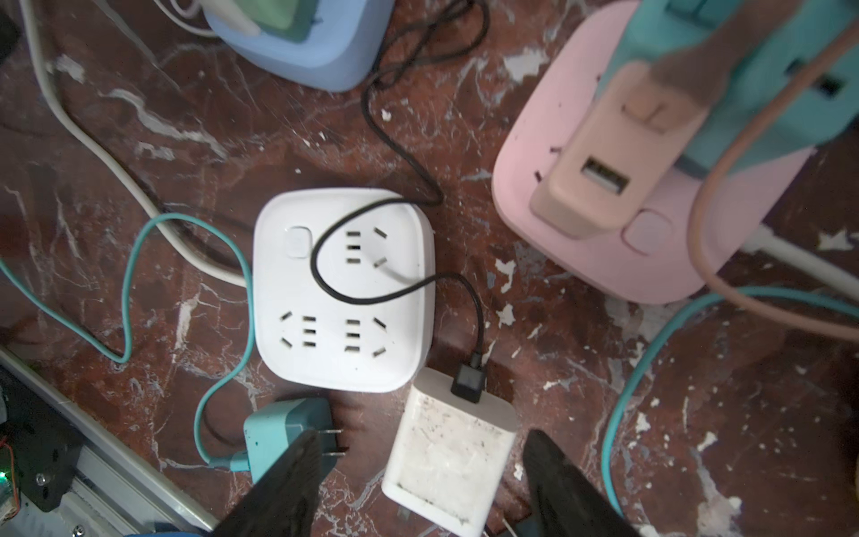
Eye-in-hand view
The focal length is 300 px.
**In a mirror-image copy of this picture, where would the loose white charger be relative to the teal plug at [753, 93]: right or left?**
right

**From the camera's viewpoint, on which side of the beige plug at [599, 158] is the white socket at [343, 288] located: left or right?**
left

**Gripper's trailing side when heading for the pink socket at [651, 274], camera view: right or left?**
left

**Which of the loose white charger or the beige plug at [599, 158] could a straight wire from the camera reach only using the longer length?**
the loose white charger

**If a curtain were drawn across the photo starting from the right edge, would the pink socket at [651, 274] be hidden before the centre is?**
yes

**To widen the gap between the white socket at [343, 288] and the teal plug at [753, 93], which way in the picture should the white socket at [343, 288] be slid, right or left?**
left

